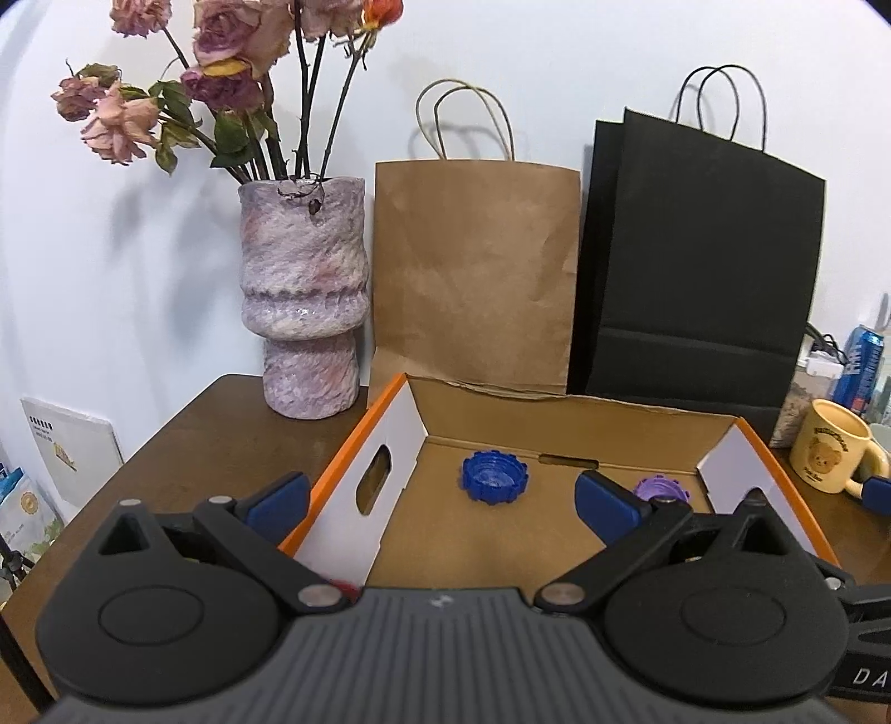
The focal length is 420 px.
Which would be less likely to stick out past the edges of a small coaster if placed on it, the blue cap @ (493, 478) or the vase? the blue cap
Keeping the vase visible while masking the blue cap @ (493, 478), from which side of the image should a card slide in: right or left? right
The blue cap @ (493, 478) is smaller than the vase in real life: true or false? true
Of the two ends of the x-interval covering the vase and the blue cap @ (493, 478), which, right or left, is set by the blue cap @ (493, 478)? right
